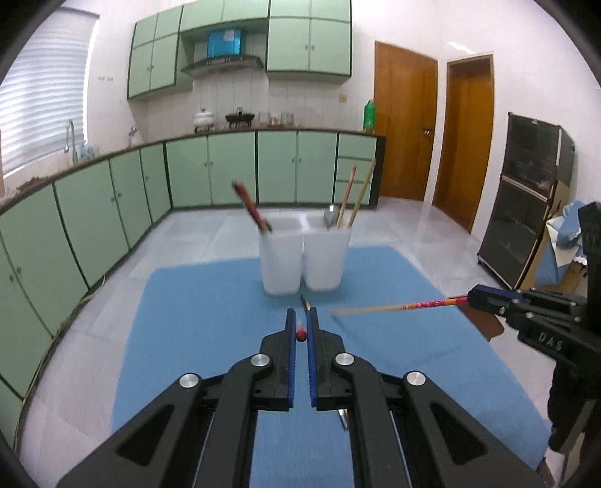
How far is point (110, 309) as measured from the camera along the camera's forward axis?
0.918 metres

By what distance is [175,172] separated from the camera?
1.904 m

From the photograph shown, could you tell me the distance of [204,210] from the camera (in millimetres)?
2112

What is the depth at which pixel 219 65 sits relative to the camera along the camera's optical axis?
149.0cm

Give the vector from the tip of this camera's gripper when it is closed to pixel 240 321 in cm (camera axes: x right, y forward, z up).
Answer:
(-9.2, 20.8, -6.7)

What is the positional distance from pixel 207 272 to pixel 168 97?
8.832ft

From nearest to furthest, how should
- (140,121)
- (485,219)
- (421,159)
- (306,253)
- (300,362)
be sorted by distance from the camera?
1. (300,362)
2. (306,253)
3. (485,219)
4. (140,121)
5. (421,159)

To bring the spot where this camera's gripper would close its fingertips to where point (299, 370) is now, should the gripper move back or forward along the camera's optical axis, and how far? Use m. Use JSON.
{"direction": "forward", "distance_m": 0.140}

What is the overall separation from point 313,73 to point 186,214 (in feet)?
5.955

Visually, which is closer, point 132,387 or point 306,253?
point 132,387

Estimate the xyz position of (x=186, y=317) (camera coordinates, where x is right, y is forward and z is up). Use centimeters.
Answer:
(-18.5, 33.5, -10.1)

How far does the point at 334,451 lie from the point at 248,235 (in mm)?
1600

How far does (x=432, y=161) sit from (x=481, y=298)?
299.4 centimetres

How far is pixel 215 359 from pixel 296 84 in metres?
2.572

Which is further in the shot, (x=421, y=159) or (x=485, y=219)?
(x=421, y=159)

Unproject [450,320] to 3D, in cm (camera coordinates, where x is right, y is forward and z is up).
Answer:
(26.8, 33.7, -11.7)

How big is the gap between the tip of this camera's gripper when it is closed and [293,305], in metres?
0.247

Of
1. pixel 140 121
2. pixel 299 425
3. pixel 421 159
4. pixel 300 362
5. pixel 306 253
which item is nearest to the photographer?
pixel 299 425

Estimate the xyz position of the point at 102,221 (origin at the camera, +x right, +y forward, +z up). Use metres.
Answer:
(-1.243, 1.043, 0.215)

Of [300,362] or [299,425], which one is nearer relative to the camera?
[299,425]

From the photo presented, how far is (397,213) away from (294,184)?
3.610 ft

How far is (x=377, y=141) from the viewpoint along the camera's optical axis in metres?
1.844

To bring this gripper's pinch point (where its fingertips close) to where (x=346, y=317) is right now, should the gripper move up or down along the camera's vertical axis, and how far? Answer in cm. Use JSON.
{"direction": "down", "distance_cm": 6.4}

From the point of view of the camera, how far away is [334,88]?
198.1 cm

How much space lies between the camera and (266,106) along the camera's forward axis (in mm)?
2067

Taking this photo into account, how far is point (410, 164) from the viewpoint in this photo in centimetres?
245.5

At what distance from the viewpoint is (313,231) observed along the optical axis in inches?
13.28
